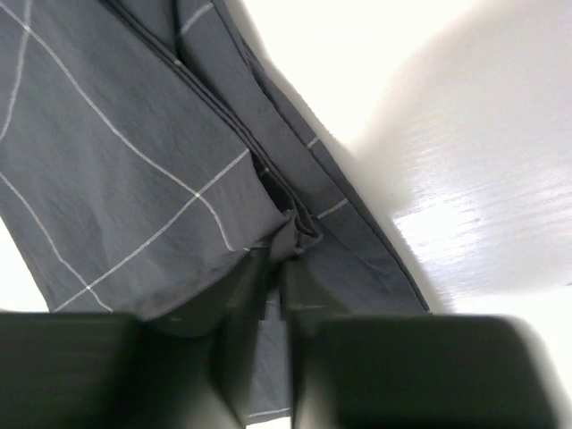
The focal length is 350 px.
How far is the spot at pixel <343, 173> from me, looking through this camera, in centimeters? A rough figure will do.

about 14 centimeters

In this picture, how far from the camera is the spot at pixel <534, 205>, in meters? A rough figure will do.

about 0.12 meters

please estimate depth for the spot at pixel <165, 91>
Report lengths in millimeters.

about 132 millimeters

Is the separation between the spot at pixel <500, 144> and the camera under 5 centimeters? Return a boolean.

false

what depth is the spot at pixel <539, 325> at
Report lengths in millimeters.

about 147 millimeters

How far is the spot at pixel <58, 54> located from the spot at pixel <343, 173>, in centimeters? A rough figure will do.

about 12 centimeters

